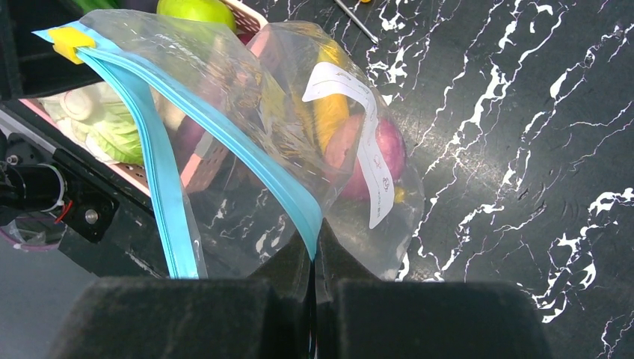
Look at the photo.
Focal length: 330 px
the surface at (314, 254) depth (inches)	4.0
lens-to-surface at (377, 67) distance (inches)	14.1
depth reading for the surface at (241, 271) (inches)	16.1
